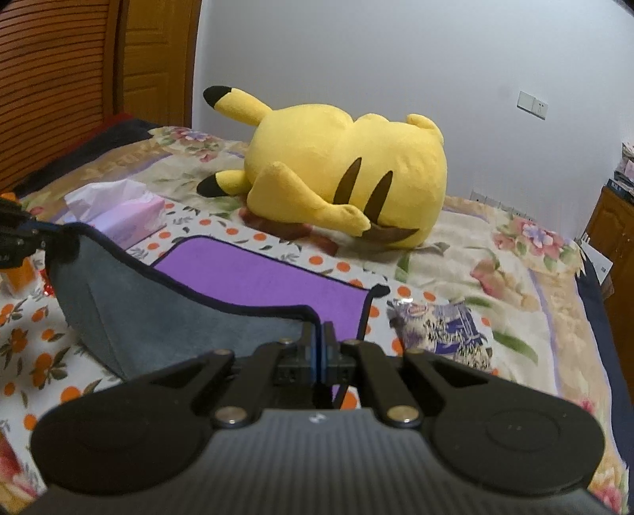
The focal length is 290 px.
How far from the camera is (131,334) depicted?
0.660ft

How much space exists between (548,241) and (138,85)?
1959 millimetres

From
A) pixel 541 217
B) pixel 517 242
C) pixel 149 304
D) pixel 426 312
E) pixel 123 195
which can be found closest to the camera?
pixel 149 304

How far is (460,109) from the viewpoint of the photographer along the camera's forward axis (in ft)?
3.925

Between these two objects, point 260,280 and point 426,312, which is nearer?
point 426,312

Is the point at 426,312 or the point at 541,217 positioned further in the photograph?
the point at 541,217

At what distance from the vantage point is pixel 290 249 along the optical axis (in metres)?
0.455

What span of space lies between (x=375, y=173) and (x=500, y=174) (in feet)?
4.046

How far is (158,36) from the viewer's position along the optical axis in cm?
111.0

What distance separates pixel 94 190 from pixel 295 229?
0.349 meters

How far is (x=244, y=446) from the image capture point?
46mm

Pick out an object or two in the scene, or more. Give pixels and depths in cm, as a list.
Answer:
- purple snack packet (439,329): 31.5 cm
- bed (515,252): 60.7 cm

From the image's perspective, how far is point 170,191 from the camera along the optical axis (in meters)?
0.603

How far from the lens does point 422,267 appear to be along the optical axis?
0.503 metres

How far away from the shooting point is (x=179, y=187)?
623 mm

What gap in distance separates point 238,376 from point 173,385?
0.76 inches

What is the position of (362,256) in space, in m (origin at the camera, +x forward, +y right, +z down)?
(0.522, 0.078, -0.008)

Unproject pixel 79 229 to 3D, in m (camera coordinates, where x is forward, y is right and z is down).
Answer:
(0.185, -0.201, -0.026)
